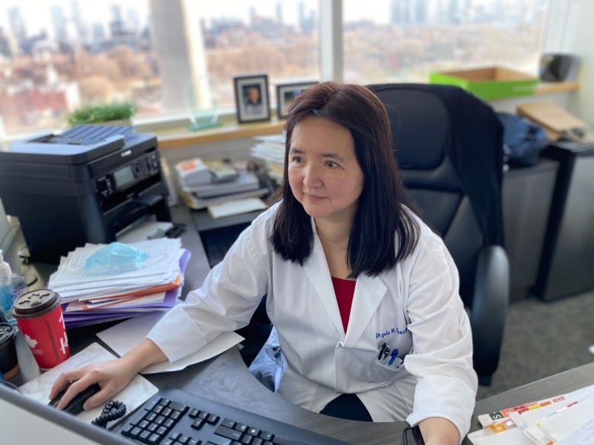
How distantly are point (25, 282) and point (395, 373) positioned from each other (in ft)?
2.96

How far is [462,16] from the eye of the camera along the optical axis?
7.90 ft

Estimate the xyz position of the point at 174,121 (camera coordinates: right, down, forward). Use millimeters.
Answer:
(-555, -457, 2049)

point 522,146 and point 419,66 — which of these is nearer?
point 522,146

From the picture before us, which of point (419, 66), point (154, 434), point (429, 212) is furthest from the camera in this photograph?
point (419, 66)

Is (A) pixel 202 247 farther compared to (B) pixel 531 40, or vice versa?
(B) pixel 531 40

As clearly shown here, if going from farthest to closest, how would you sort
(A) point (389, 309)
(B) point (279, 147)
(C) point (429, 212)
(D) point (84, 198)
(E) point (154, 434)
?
(B) point (279, 147) → (C) point (429, 212) → (D) point (84, 198) → (A) point (389, 309) → (E) point (154, 434)

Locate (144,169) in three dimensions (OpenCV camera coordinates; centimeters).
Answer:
(-46, -16, 136)

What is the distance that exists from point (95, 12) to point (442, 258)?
171 centimetres

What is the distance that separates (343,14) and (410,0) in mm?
403

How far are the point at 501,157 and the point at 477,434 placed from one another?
82cm

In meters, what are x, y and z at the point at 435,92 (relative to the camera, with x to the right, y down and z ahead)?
(0.38, -0.36, 1.24)

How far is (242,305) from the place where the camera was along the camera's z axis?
3.31 feet

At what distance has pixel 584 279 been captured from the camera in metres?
2.34

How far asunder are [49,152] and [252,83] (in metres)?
1.03

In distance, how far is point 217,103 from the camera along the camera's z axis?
213 cm

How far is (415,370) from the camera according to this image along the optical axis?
82 centimetres

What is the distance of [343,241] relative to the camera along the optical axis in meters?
1.01

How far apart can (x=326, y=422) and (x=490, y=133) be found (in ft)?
2.97

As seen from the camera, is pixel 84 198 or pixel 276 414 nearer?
pixel 276 414

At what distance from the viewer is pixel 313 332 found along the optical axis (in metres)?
1.01

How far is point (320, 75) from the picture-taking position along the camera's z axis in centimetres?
225

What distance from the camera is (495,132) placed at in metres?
1.25
